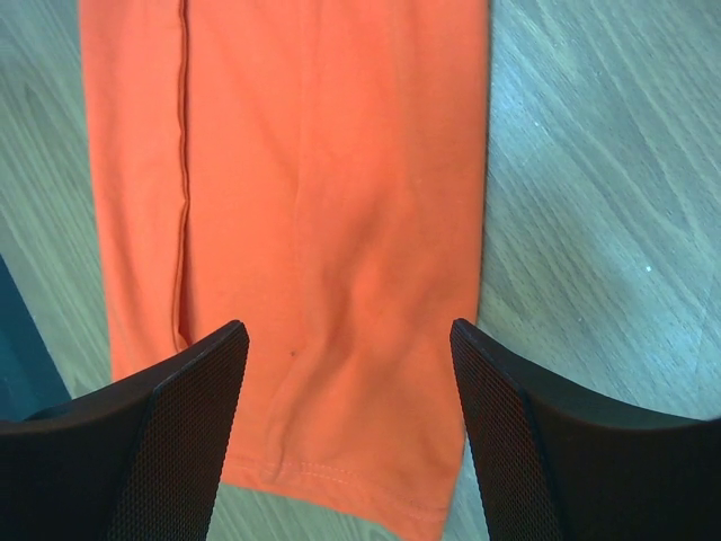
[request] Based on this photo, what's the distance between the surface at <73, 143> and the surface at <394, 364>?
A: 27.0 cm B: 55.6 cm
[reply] A
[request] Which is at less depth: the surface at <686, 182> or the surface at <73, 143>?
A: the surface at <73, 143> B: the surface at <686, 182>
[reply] B
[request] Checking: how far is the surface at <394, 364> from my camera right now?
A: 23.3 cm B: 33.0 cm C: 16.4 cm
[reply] A
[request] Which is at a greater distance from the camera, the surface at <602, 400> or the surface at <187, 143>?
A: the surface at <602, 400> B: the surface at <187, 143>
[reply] B
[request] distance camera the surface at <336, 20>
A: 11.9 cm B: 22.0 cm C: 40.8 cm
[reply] B
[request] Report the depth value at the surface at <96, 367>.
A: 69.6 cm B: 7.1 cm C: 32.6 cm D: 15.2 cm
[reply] C
